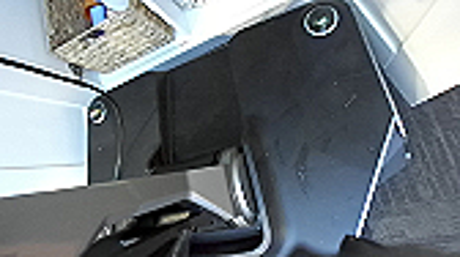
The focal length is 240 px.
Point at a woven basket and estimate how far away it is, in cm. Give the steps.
Position in the image: (99, 47)
Opposite edges: (50, 36), (171, 36)
Size in pixels = 171 − 50 = 121 px
Real size ≈ 37.3 cm
Distance from the camera = focal length × real size / size in pixels = 240 × 37.3 / 121 = 74.0 cm
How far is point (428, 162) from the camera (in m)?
0.563
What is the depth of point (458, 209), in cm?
53.5
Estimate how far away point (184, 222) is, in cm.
28.5
